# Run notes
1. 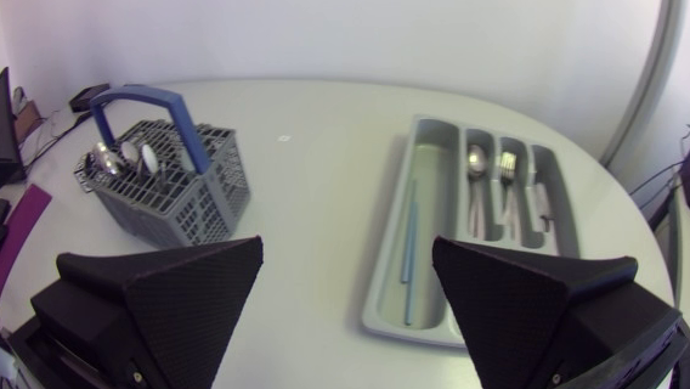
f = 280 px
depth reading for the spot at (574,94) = 55.5 centimetres
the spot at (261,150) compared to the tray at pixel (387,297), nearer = the tray at pixel (387,297)
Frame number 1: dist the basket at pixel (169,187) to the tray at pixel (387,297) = 27.3 centimetres
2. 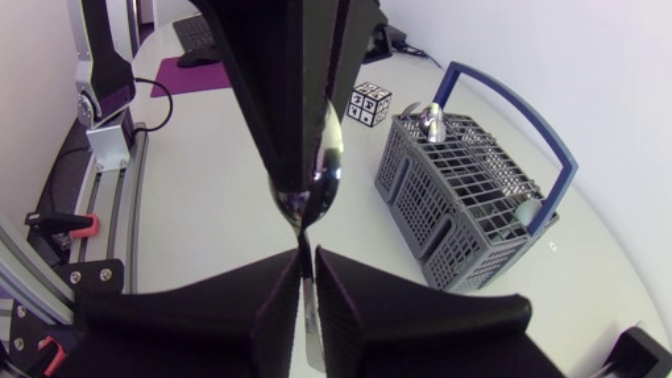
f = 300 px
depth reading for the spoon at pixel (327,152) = 9.1 centimetres
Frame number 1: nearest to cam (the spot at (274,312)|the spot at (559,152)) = the spot at (274,312)
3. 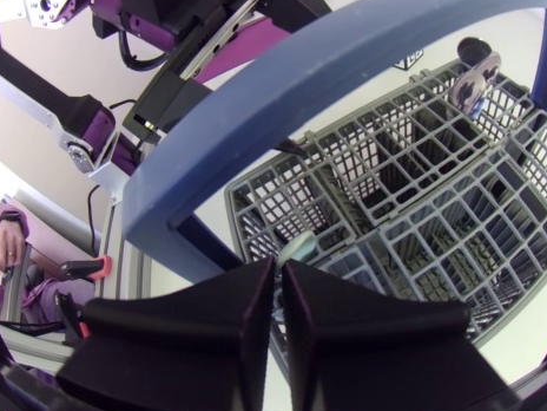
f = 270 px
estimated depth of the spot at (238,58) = 50.6 centimetres
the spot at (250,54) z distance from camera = 49.6 centimetres
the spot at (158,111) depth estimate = 12.6 centimetres
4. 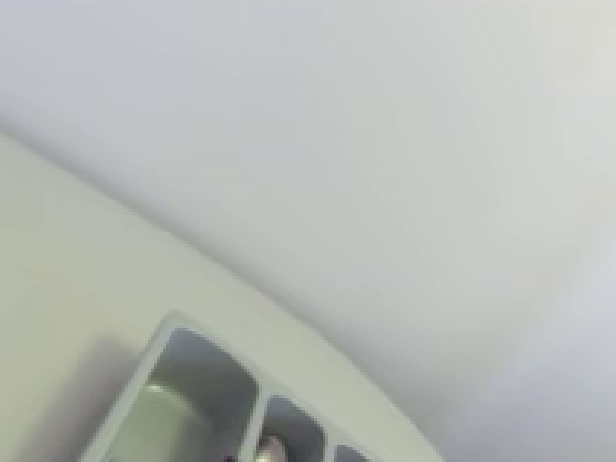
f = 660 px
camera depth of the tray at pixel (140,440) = 41.9 centimetres
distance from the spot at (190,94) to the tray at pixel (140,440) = 36.5 centimetres
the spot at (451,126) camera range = 68.2 centimetres
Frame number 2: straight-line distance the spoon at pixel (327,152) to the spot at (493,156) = 34.3 centimetres
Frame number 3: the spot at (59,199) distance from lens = 100.8 centimetres
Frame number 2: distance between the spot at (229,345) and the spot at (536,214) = 31.2 centimetres
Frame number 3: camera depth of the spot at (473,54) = 11.8 centimetres
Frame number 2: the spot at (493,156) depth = 35.8 centimetres
